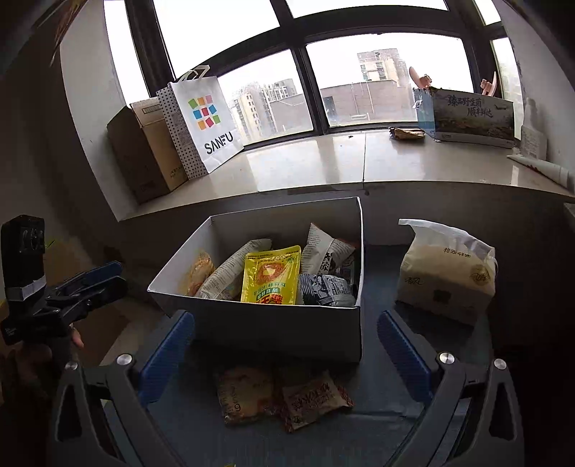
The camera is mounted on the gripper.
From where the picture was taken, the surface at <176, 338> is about 9 centimeters away.
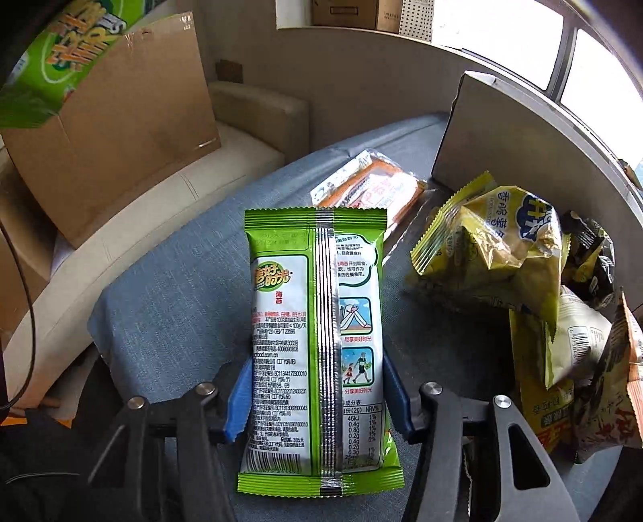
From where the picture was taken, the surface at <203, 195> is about 59 centimeters away.
